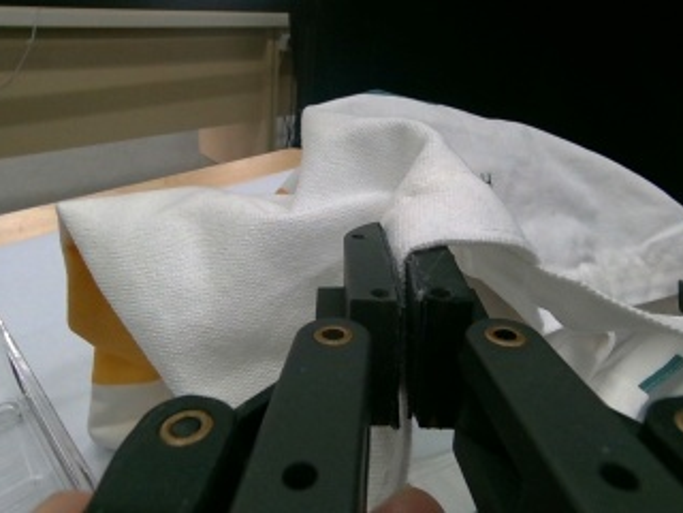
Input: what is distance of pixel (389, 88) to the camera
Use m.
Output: 1.427 m
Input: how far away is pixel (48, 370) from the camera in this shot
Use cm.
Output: 28.0 cm
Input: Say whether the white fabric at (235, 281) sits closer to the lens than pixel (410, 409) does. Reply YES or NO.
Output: NO
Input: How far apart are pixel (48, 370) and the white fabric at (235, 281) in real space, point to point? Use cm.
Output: 20.3 cm
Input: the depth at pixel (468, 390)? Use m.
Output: 0.079 m
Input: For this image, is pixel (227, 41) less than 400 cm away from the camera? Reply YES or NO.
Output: YES
